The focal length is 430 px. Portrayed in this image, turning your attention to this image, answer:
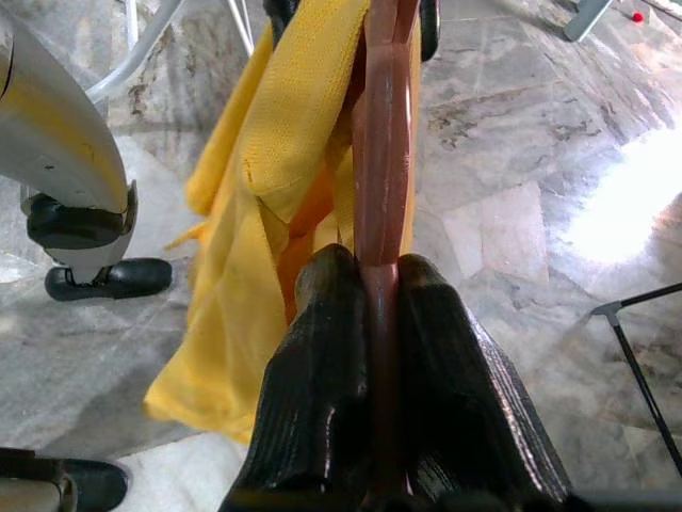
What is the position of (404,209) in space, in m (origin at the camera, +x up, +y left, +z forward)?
(0.008, -0.012, 0.082)

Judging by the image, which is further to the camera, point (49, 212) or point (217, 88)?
point (217, 88)

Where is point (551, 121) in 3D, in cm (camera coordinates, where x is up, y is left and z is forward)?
(40.5, -65.7, 134.5)

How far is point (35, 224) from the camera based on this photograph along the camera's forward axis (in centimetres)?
38.3

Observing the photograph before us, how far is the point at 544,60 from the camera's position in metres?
1.47

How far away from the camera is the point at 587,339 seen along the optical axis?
1.04 m

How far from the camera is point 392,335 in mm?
75

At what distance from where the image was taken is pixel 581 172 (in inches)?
51.00

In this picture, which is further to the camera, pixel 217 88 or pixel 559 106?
pixel 559 106

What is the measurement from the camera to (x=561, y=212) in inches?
46.87

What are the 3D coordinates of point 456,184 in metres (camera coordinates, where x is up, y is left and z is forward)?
(0.170, -0.293, 1.095)

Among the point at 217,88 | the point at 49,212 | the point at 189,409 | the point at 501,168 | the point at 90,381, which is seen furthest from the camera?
the point at 501,168

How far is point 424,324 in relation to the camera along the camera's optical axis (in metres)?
0.07

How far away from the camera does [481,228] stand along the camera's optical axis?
1.06m

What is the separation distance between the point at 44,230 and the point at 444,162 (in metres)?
0.92

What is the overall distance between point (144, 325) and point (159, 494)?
0.843 ft

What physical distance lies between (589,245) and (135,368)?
1.14m

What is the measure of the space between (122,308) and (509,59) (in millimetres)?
1350

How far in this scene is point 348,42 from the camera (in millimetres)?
94

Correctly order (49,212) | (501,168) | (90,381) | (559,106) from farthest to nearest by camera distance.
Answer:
(559,106), (501,168), (90,381), (49,212)

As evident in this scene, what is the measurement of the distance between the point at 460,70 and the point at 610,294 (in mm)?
755

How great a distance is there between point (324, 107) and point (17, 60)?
24.8 cm

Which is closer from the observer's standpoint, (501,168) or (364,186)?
(364,186)
